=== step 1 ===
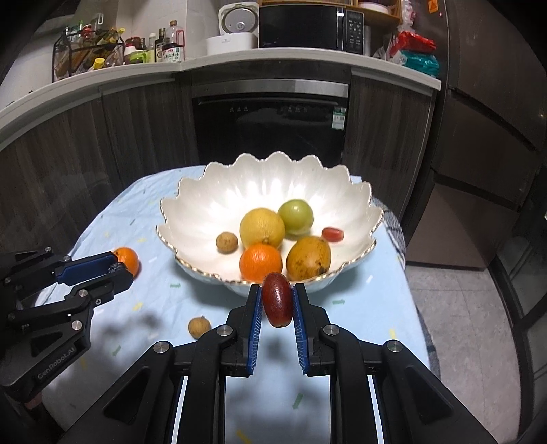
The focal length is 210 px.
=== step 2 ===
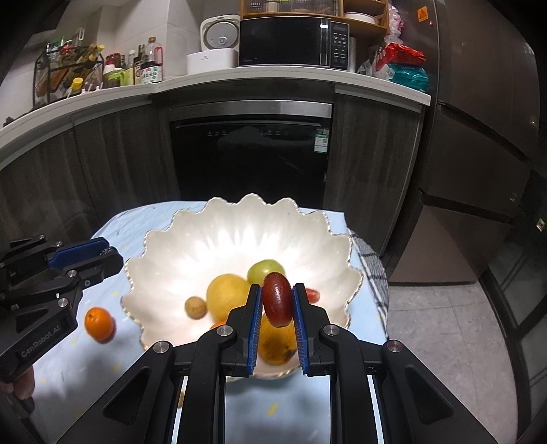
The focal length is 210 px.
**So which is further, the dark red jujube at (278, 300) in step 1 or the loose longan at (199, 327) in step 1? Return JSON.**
{"value": "loose longan"}

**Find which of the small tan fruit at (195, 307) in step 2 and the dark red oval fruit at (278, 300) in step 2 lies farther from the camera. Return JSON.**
{"value": "small tan fruit"}

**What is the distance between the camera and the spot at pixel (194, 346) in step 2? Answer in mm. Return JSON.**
{"value_mm": 72}

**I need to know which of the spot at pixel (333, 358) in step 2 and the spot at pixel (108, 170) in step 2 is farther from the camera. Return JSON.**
{"value": "spot at pixel (108, 170) in step 2"}

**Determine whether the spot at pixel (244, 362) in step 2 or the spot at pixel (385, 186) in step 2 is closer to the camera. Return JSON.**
{"value": "spot at pixel (244, 362) in step 2"}

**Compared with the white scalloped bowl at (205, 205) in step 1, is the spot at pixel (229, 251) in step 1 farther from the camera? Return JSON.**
{"value": false}

